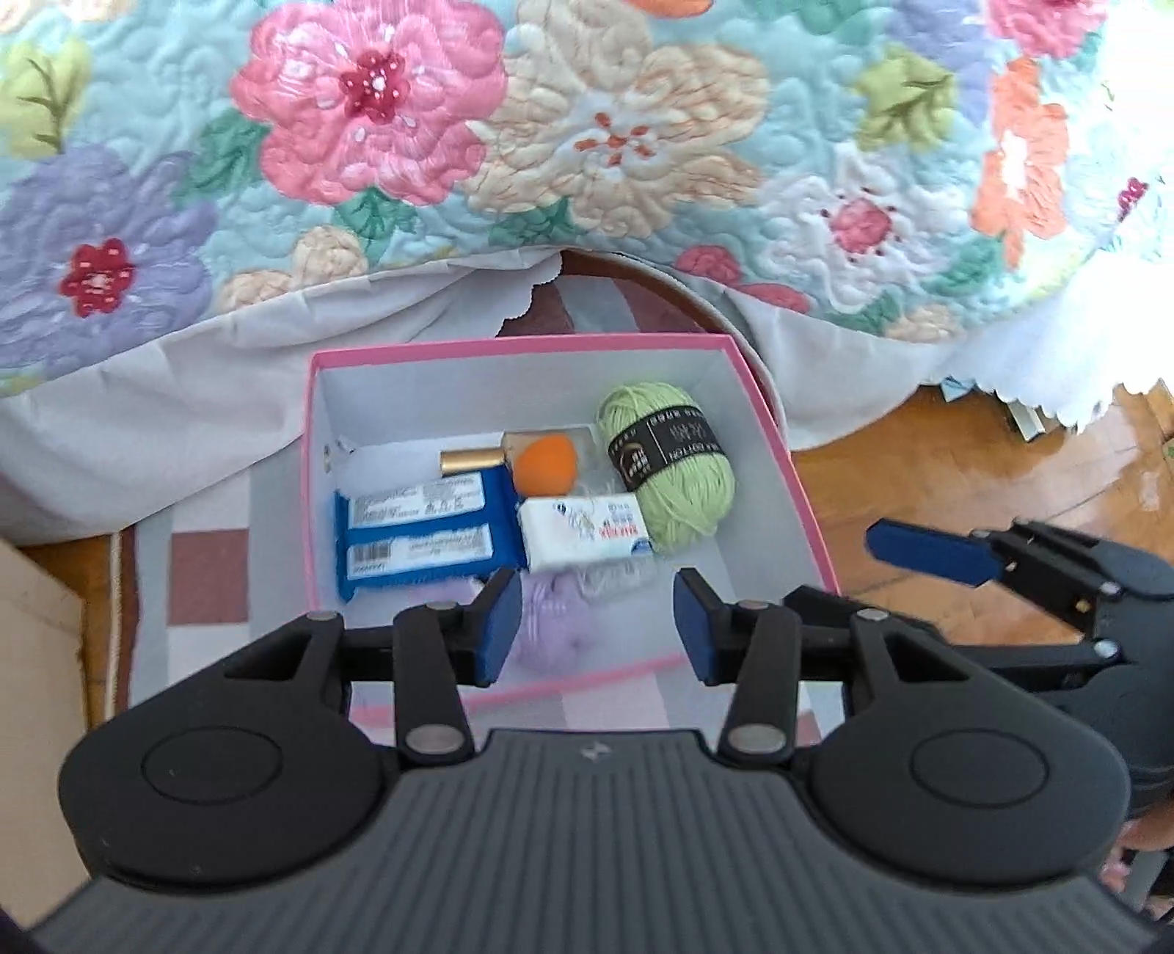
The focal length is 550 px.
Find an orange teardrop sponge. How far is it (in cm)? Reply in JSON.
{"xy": [544, 468], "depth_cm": 35.4}
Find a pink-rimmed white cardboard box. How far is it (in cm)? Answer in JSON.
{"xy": [385, 409], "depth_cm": 35.4}
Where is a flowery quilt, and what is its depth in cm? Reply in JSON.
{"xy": [910, 170], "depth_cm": 24.4}
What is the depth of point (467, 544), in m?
0.33
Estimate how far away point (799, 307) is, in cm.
37.1
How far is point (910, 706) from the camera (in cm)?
6.2
